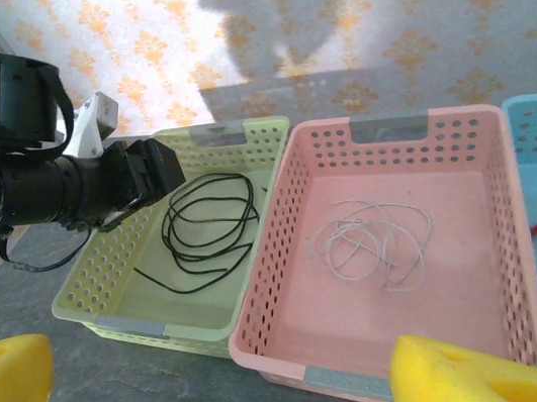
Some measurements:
Should the green basket located at (102, 295) go down or up in the frame in order to reach the blue basket located at (521, 108)?
Options: down | up
up

From the camera's view, to reach the pink basket located at (319, 332), which way must the blue basket located at (521, 108) travel horizontally?
Options: right | left
left

how far and which way, in camera directions (left/right, up/down, forward/back), is the green basket located at (102, 295) from the pink basket located at (319, 332)?
Options: left by 23 cm, up by 2 cm, forward by 9 cm | right by 23 cm, up by 2 cm, forward by 9 cm
left by 23 cm, up by 2 cm, forward by 9 cm

